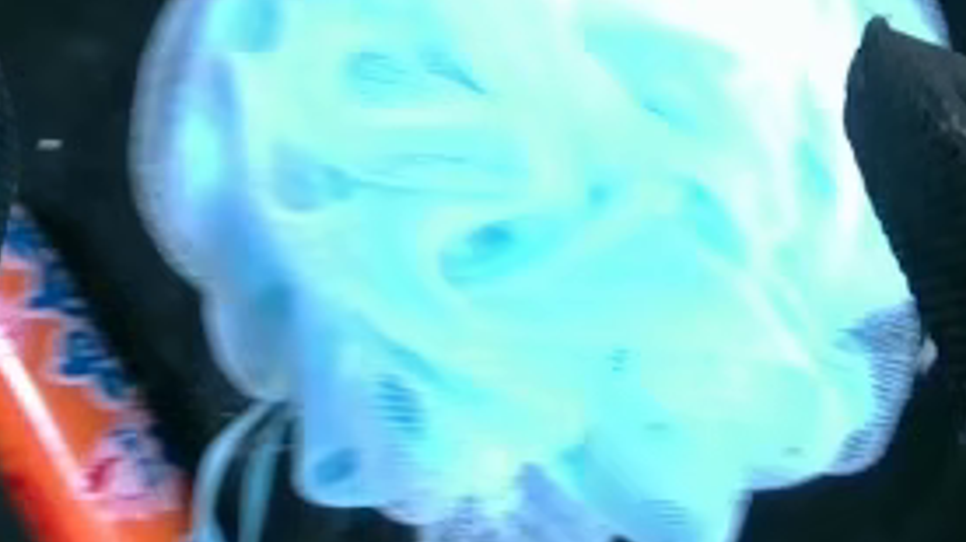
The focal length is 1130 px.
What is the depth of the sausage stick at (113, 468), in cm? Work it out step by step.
Real size ≈ 2.9 cm
Endpoints: (23, 520), (163, 440)
Size in the image = √((163 − 23)² + (520 − 440)²) = 161 px
Distance = focal length × real size / size in the image = 1130 × 2.9 / 161 = 20.4 cm
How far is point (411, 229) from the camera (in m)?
0.18
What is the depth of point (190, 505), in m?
0.21
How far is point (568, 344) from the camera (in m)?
0.17
